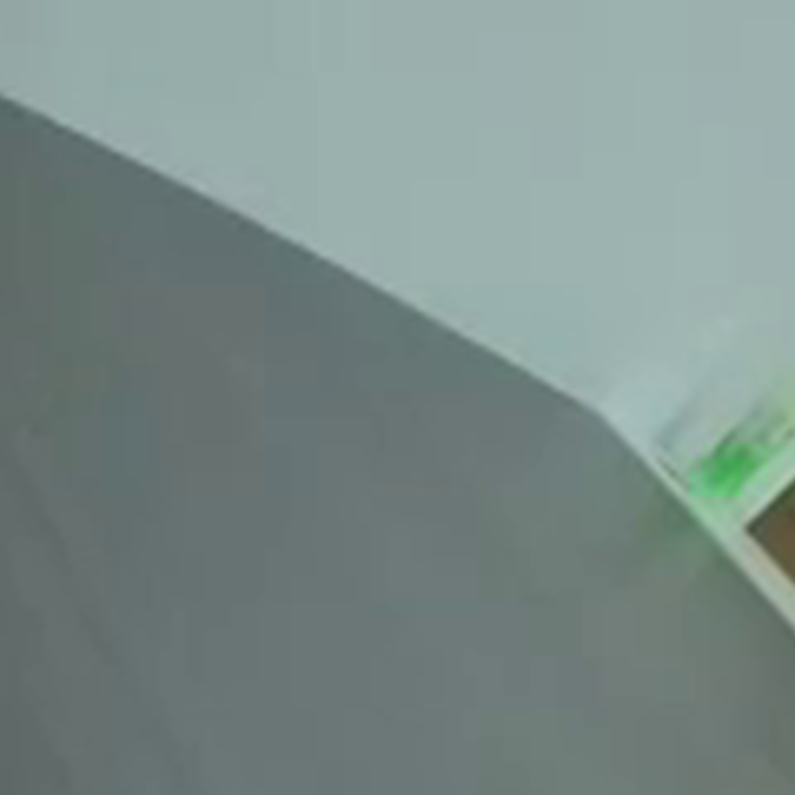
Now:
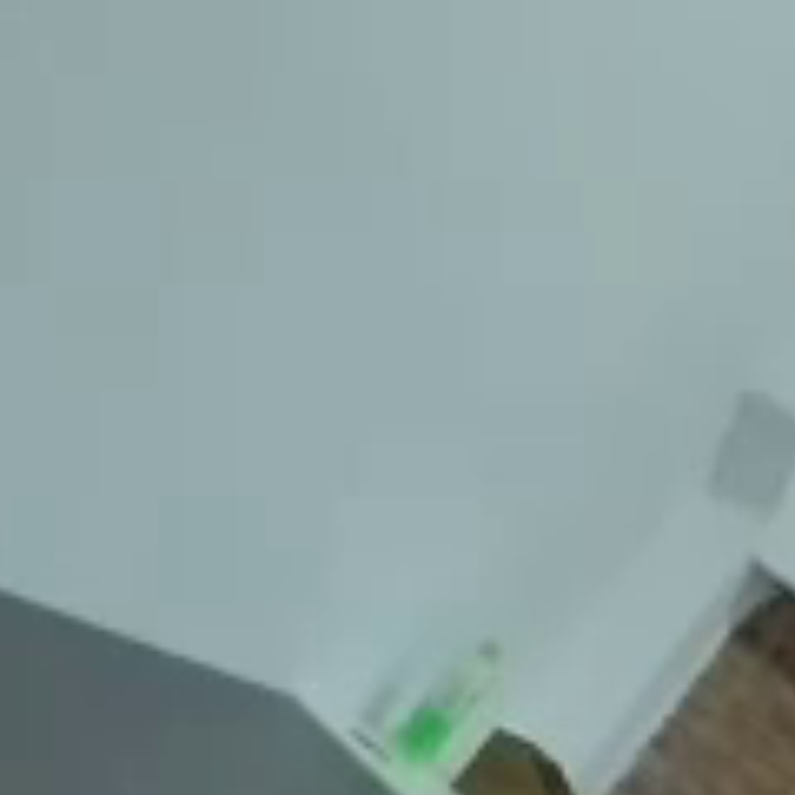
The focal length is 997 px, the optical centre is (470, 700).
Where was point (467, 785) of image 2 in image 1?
[764, 529]
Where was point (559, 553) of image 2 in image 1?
out of view
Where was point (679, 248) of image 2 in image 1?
out of view
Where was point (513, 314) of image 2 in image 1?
out of view
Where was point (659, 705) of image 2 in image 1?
out of view
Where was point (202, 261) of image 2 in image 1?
out of view
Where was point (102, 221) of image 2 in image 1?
out of view
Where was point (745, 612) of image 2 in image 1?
out of view
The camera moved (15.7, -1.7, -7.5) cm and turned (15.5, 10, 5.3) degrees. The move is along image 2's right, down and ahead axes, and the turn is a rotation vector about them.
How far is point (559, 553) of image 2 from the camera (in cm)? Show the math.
Same point in image 1: out of view, so can't triangulate
Estimated depth ~ 161.6 cm
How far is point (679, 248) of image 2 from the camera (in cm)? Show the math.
Same point in image 1: out of view, so can't triangulate
Estimated depth ~ 127.2 cm
